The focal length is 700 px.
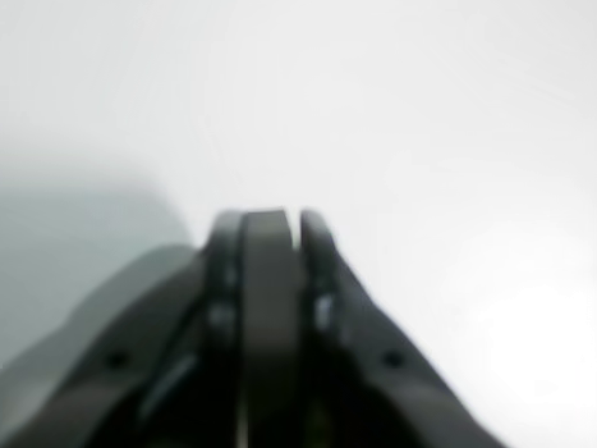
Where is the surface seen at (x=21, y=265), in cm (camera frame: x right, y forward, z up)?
(-5.0, 12.3, -0.8)

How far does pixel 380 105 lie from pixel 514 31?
3.3 centimetres

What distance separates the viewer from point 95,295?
5.03 inches

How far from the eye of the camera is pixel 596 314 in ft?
0.49

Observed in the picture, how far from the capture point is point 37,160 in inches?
4.91

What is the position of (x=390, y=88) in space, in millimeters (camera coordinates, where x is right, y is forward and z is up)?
(18, 141, 27)

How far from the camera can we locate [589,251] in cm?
14.9

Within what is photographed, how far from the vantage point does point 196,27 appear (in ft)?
0.44

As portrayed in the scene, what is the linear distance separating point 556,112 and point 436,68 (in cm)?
2.7

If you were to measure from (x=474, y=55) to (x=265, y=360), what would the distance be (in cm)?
8.4

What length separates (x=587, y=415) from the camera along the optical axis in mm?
147

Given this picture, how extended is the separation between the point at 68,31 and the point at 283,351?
0.244 ft

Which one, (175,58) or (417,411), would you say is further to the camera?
(175,58)

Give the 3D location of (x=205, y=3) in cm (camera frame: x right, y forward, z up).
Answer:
(-1.8, 13.4, 4.2)

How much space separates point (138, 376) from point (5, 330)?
0.05 m

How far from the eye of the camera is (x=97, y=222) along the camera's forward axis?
127 millimetres

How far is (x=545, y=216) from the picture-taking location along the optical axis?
147 millimetres

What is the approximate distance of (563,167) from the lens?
5.84 inches

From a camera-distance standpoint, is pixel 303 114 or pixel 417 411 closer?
pixel 417 411
